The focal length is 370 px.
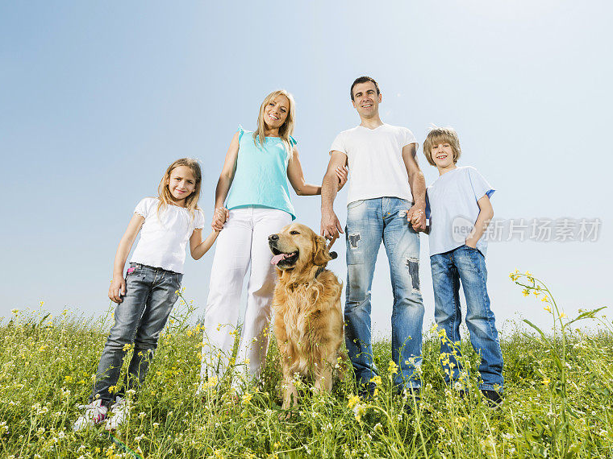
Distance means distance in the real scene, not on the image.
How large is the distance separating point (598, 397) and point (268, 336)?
94.9 inches

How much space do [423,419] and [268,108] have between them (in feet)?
10.9

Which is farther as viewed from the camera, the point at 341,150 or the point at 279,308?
the point at 341,150

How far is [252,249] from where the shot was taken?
3.66 meters

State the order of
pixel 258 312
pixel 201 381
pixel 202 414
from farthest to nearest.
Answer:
pixel 258 312
pixel 201 381
pixel 202 414

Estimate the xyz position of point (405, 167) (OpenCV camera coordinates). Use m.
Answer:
(1.07, -0.67, 3.95)

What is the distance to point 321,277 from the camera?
361 centimetres

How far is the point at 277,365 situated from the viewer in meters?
3.41

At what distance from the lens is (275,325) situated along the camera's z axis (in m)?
3.41

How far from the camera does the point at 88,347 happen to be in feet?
15.3

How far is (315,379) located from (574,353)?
2676 mm

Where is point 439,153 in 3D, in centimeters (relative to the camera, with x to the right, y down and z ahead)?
(149, -86, 410)

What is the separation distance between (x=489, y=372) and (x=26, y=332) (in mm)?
6358

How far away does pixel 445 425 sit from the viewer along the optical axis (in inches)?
68.2

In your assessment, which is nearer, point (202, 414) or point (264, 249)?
point (202, 414)

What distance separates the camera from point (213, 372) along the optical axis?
2.56m

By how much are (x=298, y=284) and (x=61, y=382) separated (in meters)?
2.24

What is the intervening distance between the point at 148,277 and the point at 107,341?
2.09 ft

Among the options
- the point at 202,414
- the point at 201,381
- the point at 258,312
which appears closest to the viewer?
the point at 202,414

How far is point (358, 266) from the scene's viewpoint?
11.9 ft

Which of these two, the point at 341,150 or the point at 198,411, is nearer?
the point at 198,411

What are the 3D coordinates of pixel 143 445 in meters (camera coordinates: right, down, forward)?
(-1.04, 1.38, 2.34)

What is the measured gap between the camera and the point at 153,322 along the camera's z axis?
3.38 m
